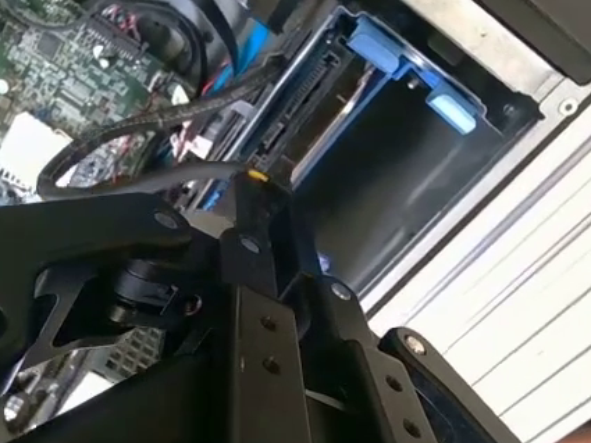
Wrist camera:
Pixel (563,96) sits 17 cm from the camera.
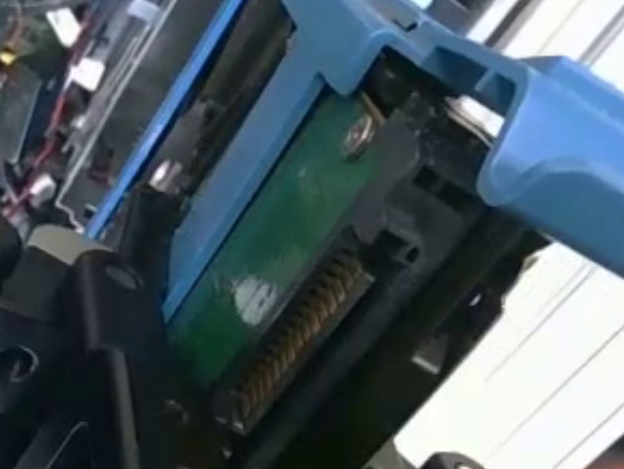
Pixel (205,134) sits 16 cm from the camera.
